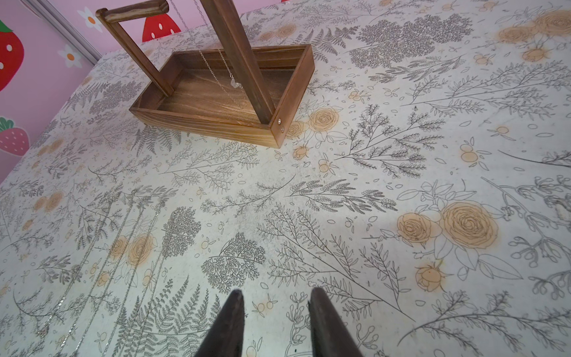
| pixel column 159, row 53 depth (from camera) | 55.9 centimetres |
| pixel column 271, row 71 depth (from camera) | 37.9 centimetres |
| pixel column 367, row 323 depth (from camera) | 18.6 centimetres |
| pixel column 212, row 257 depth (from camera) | 24.9 centimetres |
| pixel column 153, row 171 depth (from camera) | 34.8 centimetres |
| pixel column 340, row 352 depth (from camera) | 6.4 centimetres |
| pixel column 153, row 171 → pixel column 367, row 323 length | 34.6 centimetres |
